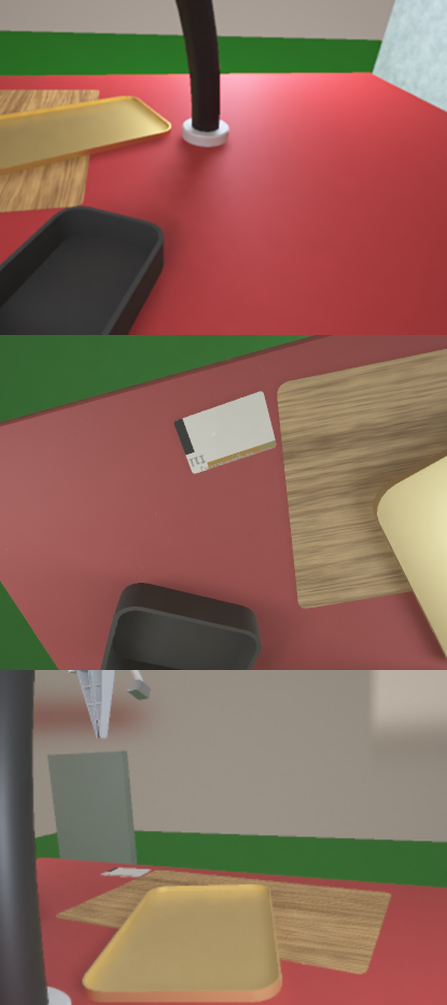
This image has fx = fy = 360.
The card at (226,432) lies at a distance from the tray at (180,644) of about 27.6 centimetres.
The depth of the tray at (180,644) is 45.4 centimetres.
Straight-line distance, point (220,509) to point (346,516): 13.6 centimetres.
